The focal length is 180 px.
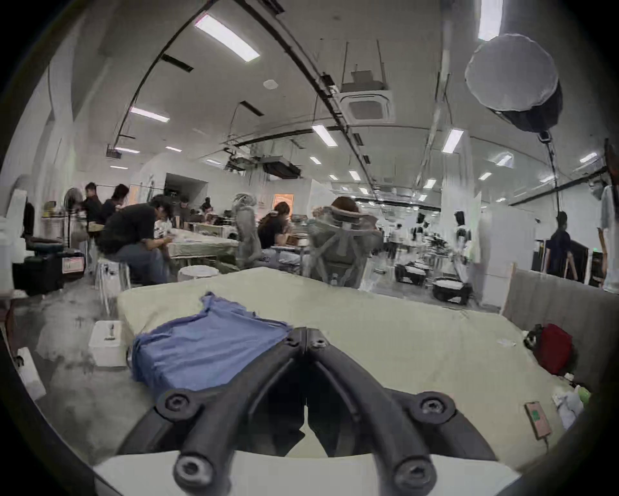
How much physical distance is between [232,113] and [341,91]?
15.635 feet

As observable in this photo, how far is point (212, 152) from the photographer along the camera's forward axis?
20.176 feet

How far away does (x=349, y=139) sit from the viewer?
4.632m

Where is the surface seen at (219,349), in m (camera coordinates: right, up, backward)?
(-0.258, -0.289, -0.434)

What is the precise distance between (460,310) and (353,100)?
3.417 m

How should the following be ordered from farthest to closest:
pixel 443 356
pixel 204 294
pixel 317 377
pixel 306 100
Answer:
pixel 306 100, pixel 204 294, pixel 443 356, pixel 317 377

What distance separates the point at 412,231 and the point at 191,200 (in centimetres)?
753.5

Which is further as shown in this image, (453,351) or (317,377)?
(453,351)

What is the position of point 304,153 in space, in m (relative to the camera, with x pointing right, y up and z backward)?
(-0.206, 4.132, -7.385)

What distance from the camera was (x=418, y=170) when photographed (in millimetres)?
6500

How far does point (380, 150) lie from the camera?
643.9cm

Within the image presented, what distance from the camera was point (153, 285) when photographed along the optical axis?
28.08 inches

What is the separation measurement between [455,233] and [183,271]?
142.67 inches

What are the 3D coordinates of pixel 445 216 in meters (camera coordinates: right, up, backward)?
(4.282, 0.988, -4.712)

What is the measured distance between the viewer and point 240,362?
403 mm

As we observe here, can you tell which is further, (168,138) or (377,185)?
(377,185)

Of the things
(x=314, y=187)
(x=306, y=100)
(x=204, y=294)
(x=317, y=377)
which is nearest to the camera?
(x=317, y=377)

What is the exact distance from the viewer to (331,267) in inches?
52.41

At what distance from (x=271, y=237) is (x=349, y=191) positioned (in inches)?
268.91

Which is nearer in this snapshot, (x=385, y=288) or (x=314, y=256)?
(x=314, y=256)

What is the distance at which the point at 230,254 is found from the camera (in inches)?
86.70

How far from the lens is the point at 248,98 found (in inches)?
173.87

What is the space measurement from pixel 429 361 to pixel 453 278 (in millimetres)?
3187
